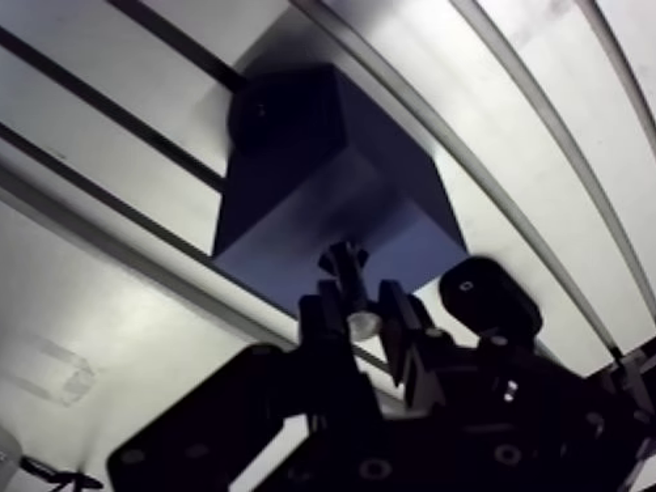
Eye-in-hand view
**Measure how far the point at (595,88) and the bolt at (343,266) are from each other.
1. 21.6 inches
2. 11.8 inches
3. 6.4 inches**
3. 6.4 inches

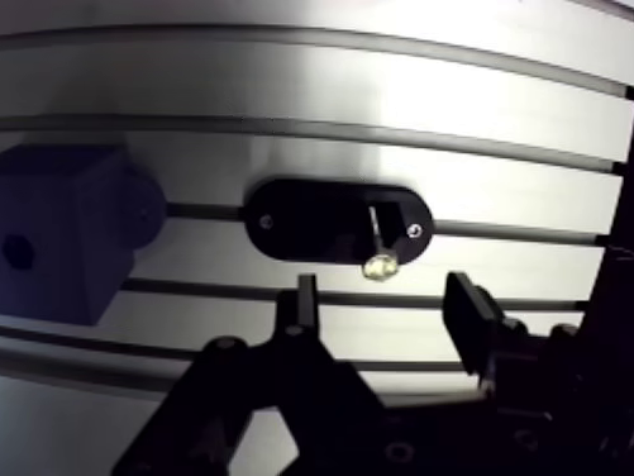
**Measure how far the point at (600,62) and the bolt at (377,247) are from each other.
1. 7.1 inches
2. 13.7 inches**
1. 7.1 inches

